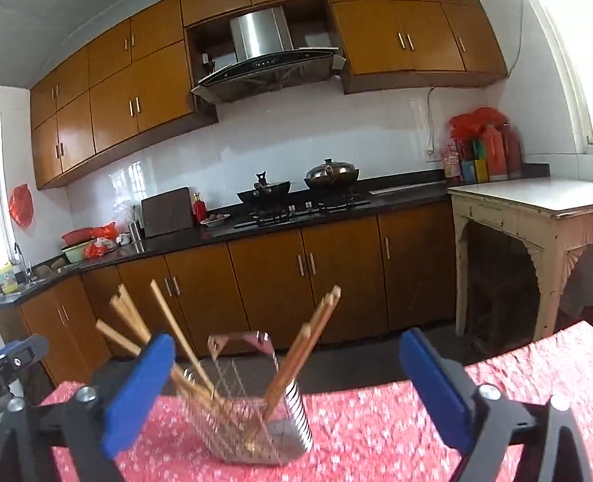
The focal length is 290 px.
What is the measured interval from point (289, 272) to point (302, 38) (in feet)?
5.262

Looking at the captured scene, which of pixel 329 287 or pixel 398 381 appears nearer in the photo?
pixel 398 381

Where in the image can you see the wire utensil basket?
(261, 428)

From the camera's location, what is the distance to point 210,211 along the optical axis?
76.96 inches

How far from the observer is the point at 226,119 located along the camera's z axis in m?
1.833

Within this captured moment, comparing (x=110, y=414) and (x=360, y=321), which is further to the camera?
(x=360, y=321)

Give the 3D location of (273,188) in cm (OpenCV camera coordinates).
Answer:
(-12.1, -27.9, 151.0)

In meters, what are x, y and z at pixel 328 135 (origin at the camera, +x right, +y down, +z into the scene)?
(0.212, -0.698, 1.812)

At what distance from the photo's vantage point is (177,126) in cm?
165.0

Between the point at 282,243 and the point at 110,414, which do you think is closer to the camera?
the point at 110,414

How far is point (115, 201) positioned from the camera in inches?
79.10

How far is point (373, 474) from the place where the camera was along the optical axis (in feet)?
0.822

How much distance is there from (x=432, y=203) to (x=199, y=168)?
1519mm

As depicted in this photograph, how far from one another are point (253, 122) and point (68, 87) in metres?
1.525

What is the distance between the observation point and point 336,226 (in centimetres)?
137.5

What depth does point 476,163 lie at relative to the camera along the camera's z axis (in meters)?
1.562

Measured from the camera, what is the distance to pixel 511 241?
1286 mm

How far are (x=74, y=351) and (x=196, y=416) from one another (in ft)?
5.589
